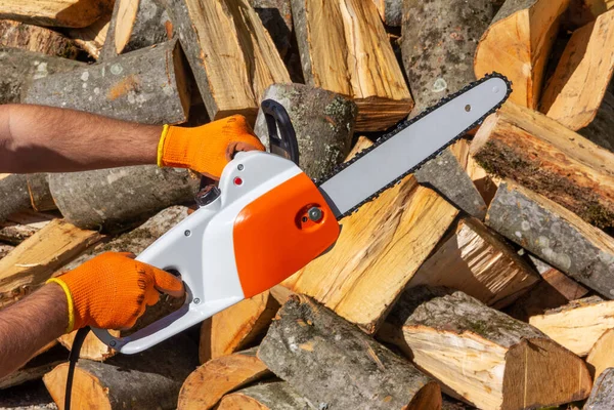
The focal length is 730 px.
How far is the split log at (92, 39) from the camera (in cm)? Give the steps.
Opposite edges: (110, 14), (94, 59)
True size ≈ 26.3 cm
Size in pixels = √((110 - 94)² + (59 - 14)²) = 48 px
Depth = focal length · true size / size in pixels = 730 · 26.3 / 48 = 400.0 cm
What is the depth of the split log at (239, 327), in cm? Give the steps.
Opposite edges: (198, 347), (279, 306)
True size ≈ 35.3 cm
Size in pixels = √((279 - 198)² + (347 - 306)²) = 91 px
Depth = focal length · true size / size in pixels = 730 · 35.3 / 91 = 283.2 cm
